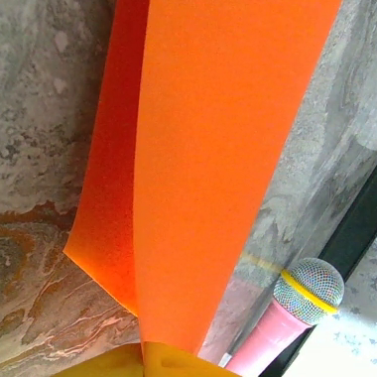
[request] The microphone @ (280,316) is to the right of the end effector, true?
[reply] Yes.
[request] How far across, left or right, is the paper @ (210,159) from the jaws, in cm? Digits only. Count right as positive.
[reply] 1.7
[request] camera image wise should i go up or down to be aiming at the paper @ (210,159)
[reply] up
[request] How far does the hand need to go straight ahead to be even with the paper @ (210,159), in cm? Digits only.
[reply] 2.3
